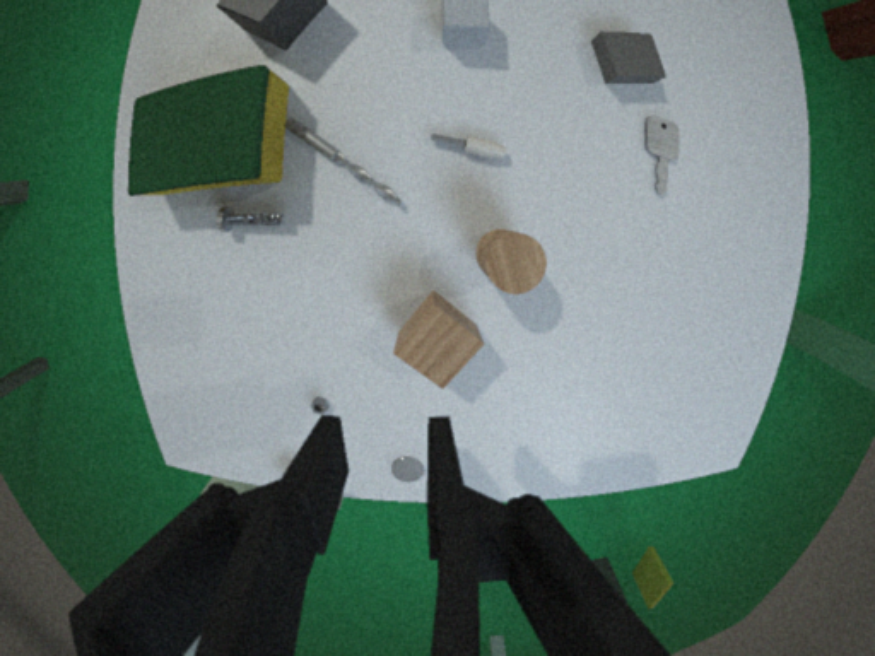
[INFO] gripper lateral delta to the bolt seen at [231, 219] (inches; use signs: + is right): -3.6
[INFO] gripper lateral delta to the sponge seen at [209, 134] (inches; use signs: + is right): -3.6
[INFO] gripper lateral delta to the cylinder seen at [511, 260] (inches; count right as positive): 2.0
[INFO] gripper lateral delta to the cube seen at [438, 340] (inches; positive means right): 0.7
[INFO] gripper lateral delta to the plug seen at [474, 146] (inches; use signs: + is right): 1.4
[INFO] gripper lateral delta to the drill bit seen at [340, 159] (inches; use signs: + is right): -1.2
